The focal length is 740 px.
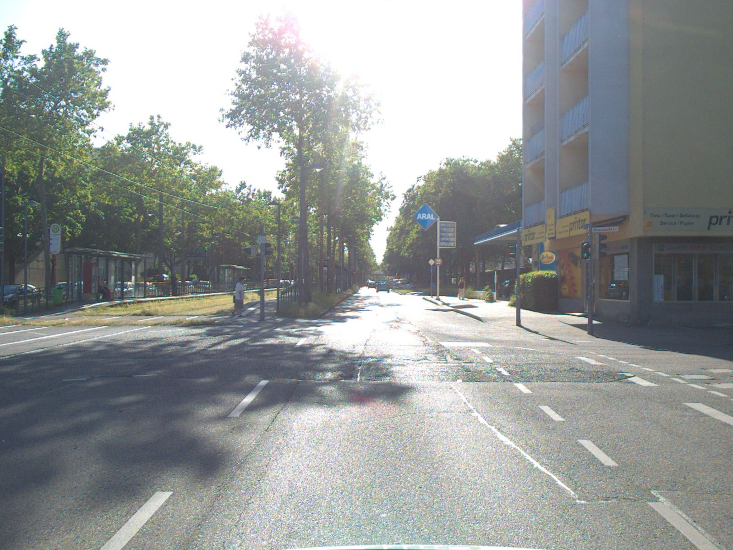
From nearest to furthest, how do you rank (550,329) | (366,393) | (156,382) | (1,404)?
(1,404) < (366,393) < (156,382) < (550,329)

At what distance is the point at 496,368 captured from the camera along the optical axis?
12.4 m

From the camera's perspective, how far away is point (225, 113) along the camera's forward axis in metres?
33.9

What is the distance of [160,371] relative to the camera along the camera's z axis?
38.0 feet

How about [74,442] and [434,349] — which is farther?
[434,349]

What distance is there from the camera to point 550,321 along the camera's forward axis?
27.3 metres

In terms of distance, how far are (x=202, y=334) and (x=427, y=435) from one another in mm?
13252

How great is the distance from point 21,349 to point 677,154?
21268 millimetres

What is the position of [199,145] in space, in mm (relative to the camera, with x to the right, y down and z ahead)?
(-13687, -10106, 60732)

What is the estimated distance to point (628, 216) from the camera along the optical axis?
87.1ft

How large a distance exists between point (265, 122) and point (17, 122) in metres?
10.4

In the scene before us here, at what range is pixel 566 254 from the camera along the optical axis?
3466 centimetres

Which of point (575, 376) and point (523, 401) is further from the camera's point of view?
point (575, 376)

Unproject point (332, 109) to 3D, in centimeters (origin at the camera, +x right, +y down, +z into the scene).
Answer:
(-155, -721, 3389)

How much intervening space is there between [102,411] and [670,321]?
23067 millimetres

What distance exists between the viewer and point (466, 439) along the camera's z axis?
6.91m

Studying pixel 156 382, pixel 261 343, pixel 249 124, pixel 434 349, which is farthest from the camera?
pixel 249 124

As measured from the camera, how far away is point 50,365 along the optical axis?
40.6ft

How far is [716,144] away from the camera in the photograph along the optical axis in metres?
25.5

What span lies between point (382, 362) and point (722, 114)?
18.5m

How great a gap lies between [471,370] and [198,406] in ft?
16.9

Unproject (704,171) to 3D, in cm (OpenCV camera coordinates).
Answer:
(1179, -343, 2550)
